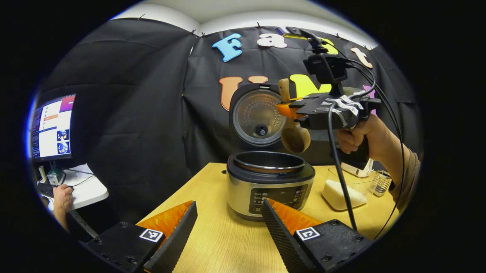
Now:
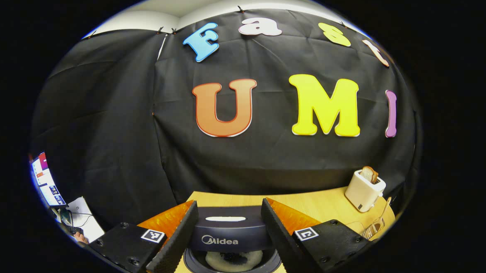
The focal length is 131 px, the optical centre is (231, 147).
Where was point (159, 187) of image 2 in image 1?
[174, 160]
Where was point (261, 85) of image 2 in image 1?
[271, 80]
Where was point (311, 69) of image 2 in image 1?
[305, 71]
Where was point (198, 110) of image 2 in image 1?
[223, 94]
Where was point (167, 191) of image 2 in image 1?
[181, 165]
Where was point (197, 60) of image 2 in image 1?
[224, 60]
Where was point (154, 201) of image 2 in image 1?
[165, 174]
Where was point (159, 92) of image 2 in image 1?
[190, 79]
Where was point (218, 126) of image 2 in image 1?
hidden
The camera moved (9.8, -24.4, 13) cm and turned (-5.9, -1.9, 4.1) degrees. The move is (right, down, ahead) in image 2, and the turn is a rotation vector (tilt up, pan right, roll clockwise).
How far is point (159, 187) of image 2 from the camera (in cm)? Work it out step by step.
Match in image 1: (174, 160)
Lens distortion: too large to triangulate
Depth by eye ~ 68.5 cm
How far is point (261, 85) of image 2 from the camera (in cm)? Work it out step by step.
Match in image 1: (271, 80)
Lens distortion: too large to triangulate
Depth by eye ~ 47.7 cm
